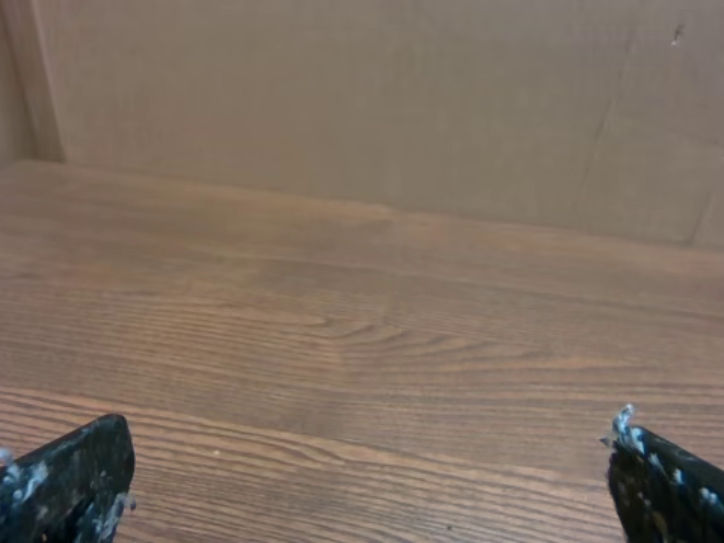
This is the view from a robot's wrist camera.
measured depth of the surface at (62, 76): 610mm
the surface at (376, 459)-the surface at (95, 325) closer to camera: the surface at (376, 459)
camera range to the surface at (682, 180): 550mm
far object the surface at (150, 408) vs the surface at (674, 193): the surface at (674, 193)
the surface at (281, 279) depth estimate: 454mm
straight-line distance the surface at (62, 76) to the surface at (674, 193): 751mm
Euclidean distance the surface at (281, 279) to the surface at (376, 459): 211mm
